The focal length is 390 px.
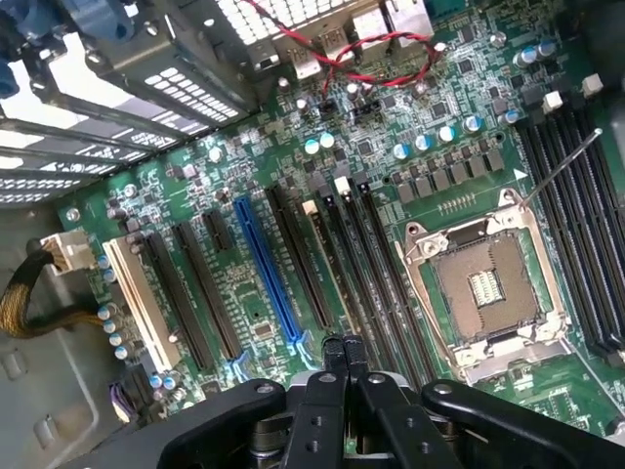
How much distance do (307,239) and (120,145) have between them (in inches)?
4.41

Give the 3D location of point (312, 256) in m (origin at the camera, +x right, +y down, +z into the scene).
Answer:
(0.001, 0.011, 0.232)

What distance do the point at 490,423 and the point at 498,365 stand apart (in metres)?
0.146

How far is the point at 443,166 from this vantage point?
21.8 centimetres

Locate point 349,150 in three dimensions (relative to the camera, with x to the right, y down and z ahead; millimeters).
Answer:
(21, -51, 222)

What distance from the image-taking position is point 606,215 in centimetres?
21.3

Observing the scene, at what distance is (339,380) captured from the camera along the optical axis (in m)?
0.111

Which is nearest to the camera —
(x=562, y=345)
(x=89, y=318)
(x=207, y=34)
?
(x=207, y=34)

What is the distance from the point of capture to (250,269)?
0.236 metres

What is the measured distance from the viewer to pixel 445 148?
21.7 cm

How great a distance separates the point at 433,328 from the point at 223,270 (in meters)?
0.132

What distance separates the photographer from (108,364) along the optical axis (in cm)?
24.4

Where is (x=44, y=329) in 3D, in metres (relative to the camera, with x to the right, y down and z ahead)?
(-0.143, 0.049, 0.204)

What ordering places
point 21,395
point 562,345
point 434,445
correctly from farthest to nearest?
point 562,345
point 21,395
point 434,445

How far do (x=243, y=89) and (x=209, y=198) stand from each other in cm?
6.8

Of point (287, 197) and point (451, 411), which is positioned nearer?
point (451, 411)

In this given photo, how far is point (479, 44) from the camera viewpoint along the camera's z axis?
0.209 metres

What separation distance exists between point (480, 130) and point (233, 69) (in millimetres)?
138

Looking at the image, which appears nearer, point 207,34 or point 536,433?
point 536,433

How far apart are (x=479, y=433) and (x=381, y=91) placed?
18.0cm

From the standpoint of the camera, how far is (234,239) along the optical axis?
23.5cm

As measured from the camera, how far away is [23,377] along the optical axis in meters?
0.192

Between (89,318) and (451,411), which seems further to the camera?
(89,318)
